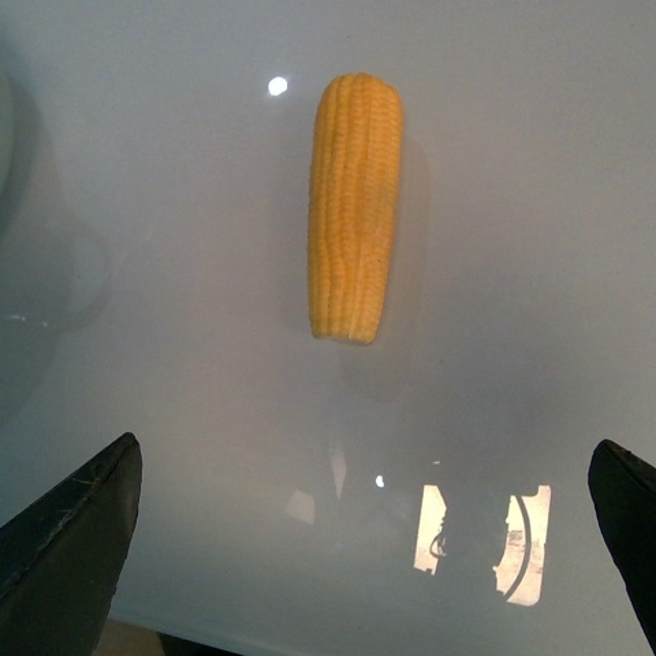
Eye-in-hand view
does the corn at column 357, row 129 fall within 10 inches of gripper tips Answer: Yes
